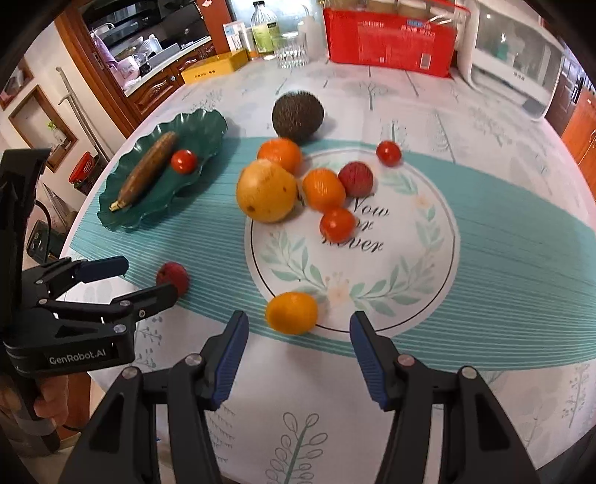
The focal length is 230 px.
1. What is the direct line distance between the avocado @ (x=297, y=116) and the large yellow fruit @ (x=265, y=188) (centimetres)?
11.2 cm
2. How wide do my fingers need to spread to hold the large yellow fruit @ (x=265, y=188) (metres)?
0.051 m
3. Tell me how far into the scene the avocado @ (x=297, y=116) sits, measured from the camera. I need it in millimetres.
215 mm
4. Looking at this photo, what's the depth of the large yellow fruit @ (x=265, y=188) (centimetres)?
16.9 cm
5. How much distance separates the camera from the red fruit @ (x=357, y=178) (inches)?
7.5 in
